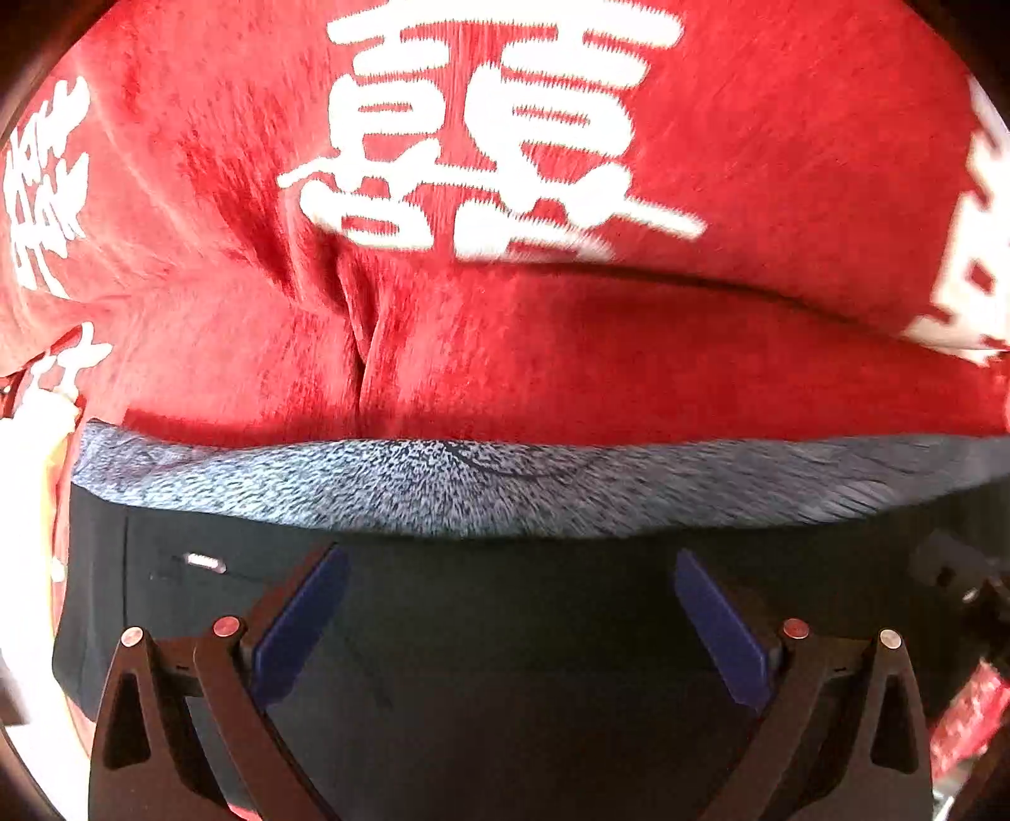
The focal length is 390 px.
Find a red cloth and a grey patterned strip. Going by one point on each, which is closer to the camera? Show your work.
Red cloth: at (531, 343), depth ≈ 16.7 cm
Grey patterned strip: at (422, 489), depth ≈ 11.6 cm
Comparison: 11.6 < 16.7
Closer to the camera: grey patterned strip
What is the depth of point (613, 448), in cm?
11.3
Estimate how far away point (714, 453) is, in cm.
10.4
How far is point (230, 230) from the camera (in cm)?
12.7
